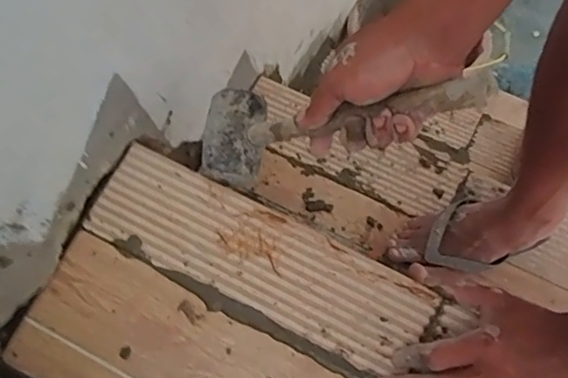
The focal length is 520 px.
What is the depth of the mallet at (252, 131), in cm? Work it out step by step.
Endpoints: (206, 115), (485, 103)
Real size ≈ 23.5 cm
Size in pixels = √((485 − 206)² + (115 − 103)²) = 279 px
Depth = focal length × real size / size in pixels = 520 × 23.5 / 279 = 43.8 cm
